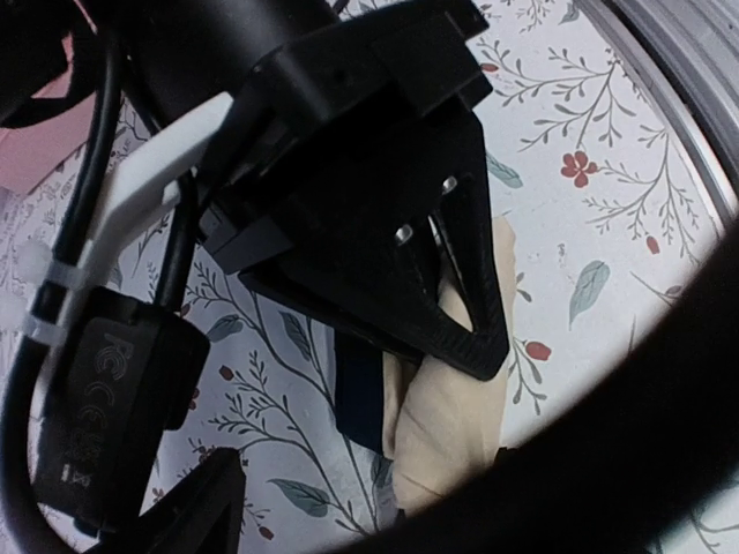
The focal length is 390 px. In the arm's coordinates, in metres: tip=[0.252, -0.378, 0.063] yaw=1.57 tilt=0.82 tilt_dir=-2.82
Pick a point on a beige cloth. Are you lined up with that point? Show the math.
Beige cloth: at (442, 421)
Where the gripper would land if it went straight down: (399, 453)
Error right in the picture ≈ 0.016 m
Error up in the picture ≈ 0.011 m
Picture right, in the arm's axes = (cos(yaw), sin(yaw)) = (cos(1.57), sin(1.57)) = (0.001, 1.000)
Picture up, in the arm's axes = (-sin(yaw), cos(yaw)) = (-1.000, 0.001)
Move = error right · picture right + error up · picture up = 0.016 · (0.001, 1.000) + 0.011 · (-1.000, 0.001) = (-0.011, 0.016) m
Target = tip + move = (0.252, -0.378) + (-0.011, 0.016) = (0.241, -0.362) m
Length of the move = √((-0.011)² + 0.016²) = 0.019 m
Lined up (within 0.02 m)? 0.019 < 0.02, so yes
